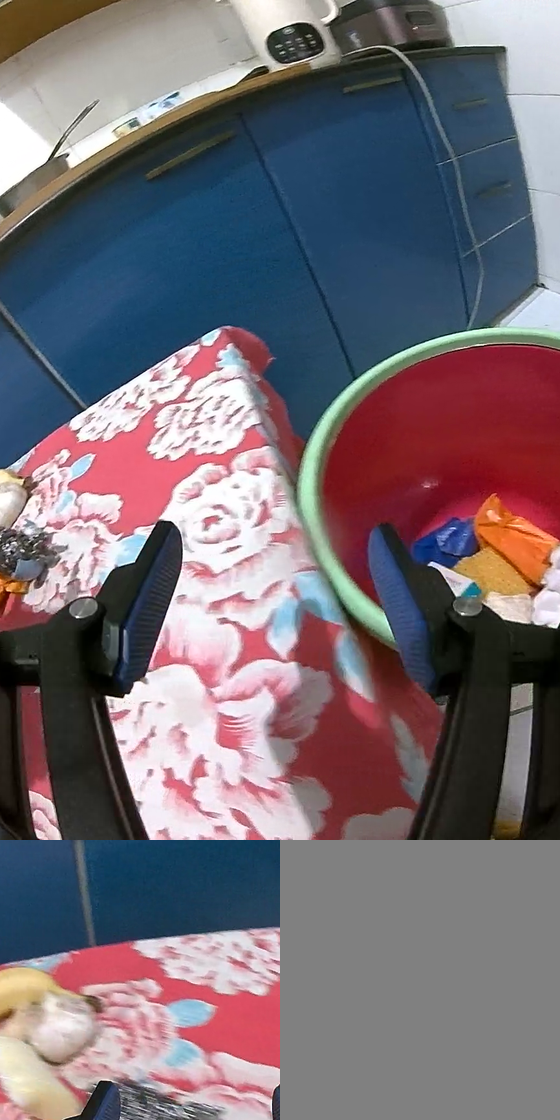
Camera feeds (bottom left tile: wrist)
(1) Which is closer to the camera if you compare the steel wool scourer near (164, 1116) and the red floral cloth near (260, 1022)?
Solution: steel wool scourer
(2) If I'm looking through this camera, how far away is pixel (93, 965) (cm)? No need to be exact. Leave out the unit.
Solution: 33
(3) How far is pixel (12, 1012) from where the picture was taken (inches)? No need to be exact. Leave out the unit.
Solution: 11
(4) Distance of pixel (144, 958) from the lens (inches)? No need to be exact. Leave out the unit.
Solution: 13
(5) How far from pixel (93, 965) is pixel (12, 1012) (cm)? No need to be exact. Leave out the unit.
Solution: 9
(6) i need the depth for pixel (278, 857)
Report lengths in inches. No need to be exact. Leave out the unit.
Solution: 21
